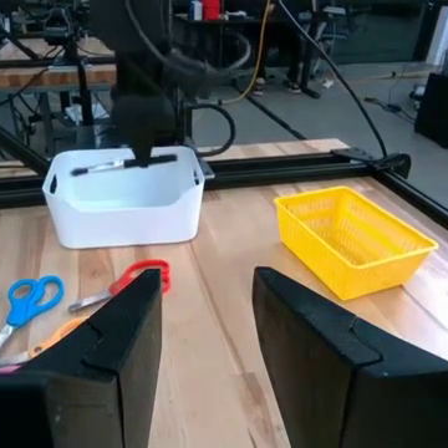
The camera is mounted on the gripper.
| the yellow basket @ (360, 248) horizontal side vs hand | Right. |
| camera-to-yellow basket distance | 0.499 m. |
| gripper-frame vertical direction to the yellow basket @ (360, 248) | Down. |
